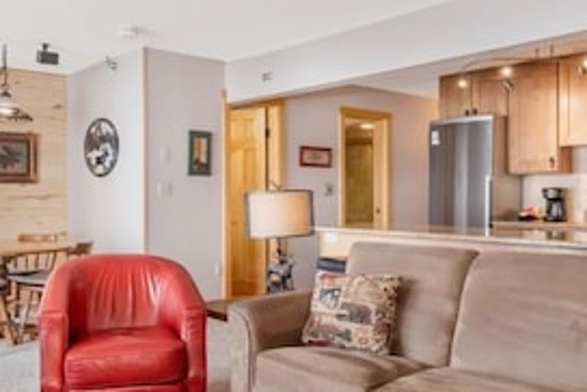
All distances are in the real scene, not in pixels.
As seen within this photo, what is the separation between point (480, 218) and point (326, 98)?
2.00 meters

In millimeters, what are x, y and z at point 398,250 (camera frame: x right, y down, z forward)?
(480, 259, 3012)

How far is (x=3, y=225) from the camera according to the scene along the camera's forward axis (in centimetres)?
629

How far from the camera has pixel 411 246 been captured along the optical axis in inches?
118

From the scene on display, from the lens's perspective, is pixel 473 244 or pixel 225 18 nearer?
pixel 473 244

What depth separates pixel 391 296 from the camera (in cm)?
280

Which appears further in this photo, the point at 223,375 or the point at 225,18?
the point at 225,18

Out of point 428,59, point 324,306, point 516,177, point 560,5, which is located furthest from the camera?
point 516,177

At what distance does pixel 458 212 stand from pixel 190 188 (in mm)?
2590

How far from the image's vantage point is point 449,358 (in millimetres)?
2632

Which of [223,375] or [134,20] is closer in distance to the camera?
[223,375]

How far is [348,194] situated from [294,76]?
2345 millimetres

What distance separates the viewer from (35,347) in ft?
14.5

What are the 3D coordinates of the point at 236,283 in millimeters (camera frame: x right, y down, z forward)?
(-625, 924, 6610)

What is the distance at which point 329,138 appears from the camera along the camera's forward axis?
6.78m

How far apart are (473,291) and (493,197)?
3.51m

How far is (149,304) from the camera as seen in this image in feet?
10.5

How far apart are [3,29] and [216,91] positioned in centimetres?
201

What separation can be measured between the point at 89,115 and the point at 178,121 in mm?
1187

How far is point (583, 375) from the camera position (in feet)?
7.40

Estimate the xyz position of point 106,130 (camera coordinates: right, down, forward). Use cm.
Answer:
(-184, -64, 603)

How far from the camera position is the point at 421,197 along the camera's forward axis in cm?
760

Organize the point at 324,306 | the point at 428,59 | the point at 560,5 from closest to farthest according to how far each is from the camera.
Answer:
the point at 324,306 → the point at 560,5 → the point at 428,59
